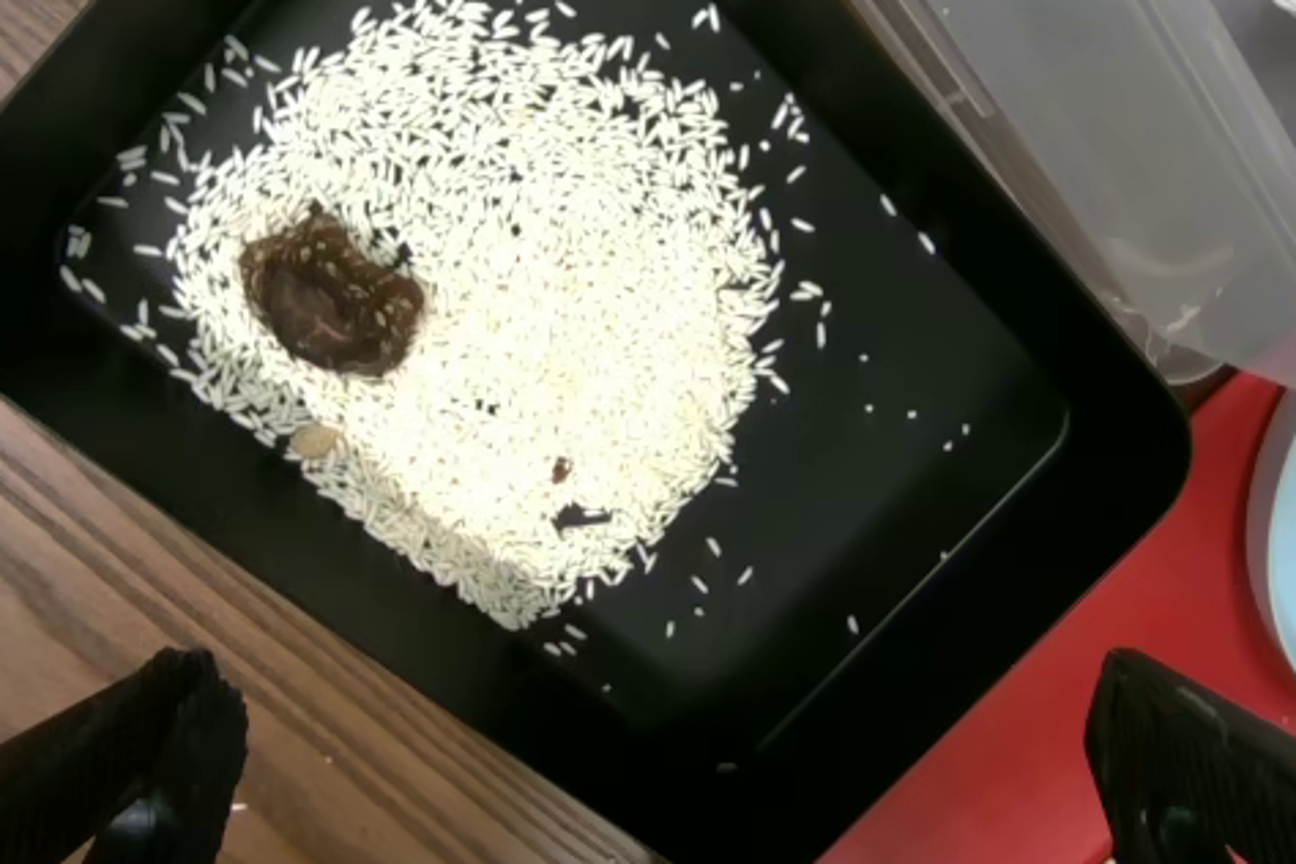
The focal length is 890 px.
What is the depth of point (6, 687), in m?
0.243
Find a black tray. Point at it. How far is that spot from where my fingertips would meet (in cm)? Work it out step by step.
Where the fingertips would meet: at (658, 698), depth ≈ 9.5 cm
Black tray: at (764, 717), depth ≈ 28.3 cm
Ahead = object depth - fingertip depth = 28.3 - 9.5 = 18.8 cm
Right of the fingertips ≈ 3.2 cm
Down from the fingertips ≈ 7.3 cm
Straight-line distance = √(ahead² + right² + down²) = √(18.8² + 3.2² + 7.3²) = 20.4 cm
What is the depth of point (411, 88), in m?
0.221
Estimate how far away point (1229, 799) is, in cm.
7.2
